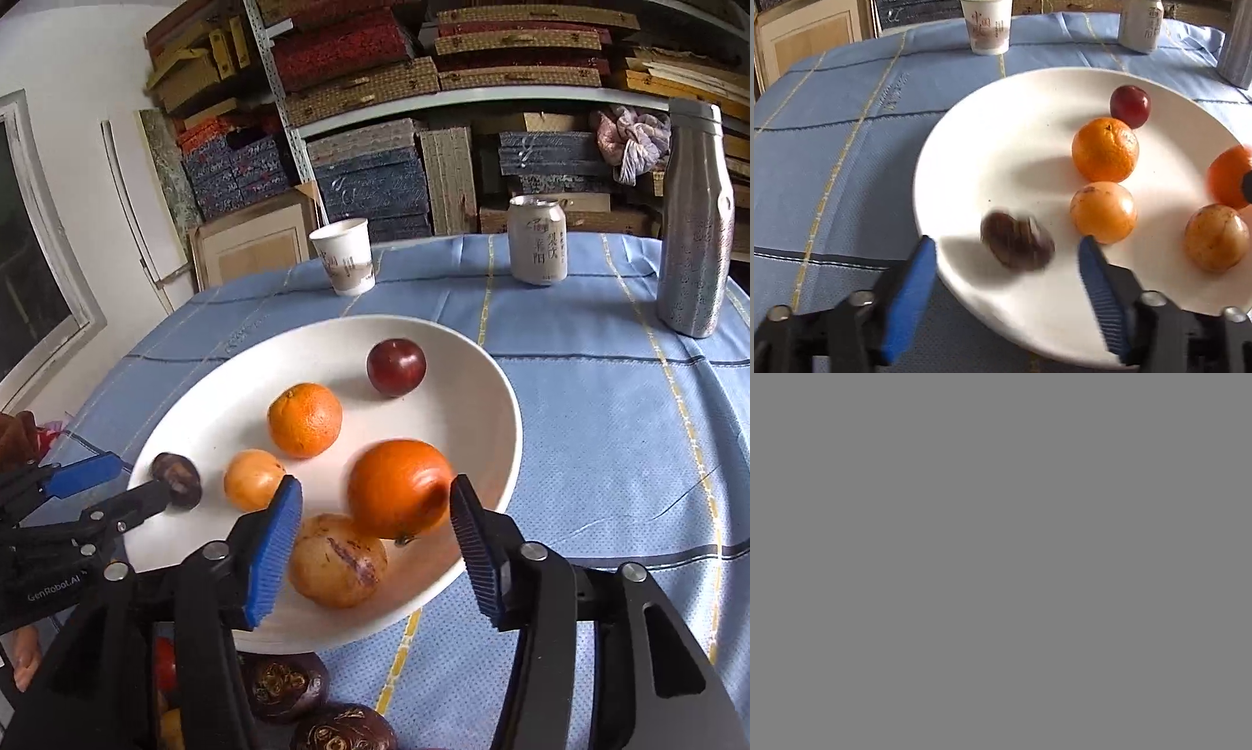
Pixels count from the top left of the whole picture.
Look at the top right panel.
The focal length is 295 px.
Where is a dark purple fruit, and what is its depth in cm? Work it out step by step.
Position in the image: (1017, 247)
Endpoints: (989, 211), (1045, 267)
Size in the image = √((1045 - 989)² + (267 - 211)²) = 79 px
True size ≈ 3.9 cm
Distance = focal length × true size / size in the image = 295 × 3.9 / 79 = 14.6 cm
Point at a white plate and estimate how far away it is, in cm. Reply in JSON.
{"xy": [1011, 121], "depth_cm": 24.7}
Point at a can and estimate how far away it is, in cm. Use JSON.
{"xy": [1142, 19], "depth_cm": 35.0}
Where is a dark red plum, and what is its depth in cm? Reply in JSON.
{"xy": [1130, 105], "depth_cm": 22.6}
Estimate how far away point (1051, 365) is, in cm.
12.9
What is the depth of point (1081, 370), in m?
0.13
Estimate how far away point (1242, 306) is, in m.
0.11
